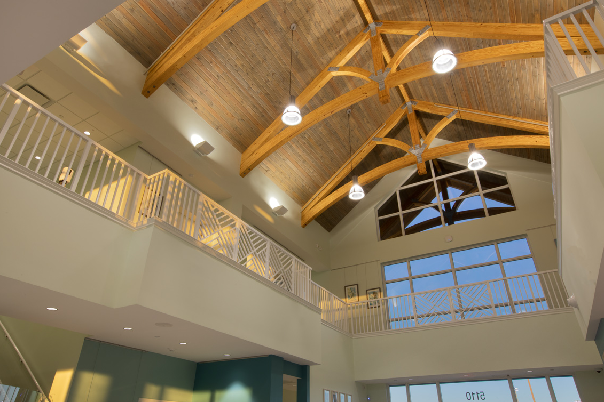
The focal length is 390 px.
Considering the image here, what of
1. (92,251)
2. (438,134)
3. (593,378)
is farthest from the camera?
(438,134)

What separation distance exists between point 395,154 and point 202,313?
32.7 ft

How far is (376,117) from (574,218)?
8.42 metres

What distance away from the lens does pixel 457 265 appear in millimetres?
11993

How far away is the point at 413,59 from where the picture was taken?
10273 millimetres

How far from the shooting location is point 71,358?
6.50m

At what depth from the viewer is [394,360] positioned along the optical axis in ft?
32.6

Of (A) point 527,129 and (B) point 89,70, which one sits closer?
(B) point 89,70

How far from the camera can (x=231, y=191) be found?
10087 millimetres

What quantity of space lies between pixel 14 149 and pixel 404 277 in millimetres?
11112

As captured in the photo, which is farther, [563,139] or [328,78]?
[328,78]

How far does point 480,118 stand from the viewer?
10.8 metres

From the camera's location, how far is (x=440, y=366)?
30.7ft

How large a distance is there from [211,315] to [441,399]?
7273 mm

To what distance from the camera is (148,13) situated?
302 inches

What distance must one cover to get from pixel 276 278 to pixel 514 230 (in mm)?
7366

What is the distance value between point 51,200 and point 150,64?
188 inches

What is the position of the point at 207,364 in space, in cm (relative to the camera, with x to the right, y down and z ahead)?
(-205, 357, 849)

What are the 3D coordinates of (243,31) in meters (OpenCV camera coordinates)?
(-1.29, -3.76, 8.68)

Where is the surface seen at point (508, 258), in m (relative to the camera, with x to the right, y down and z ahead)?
(6.03, 1.69, 11.32)

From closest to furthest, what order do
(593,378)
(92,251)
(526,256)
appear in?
(92,251)
(593,378)
(526,256)

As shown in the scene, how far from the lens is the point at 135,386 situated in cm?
717

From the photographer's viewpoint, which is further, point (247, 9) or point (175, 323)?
point (247, 9)
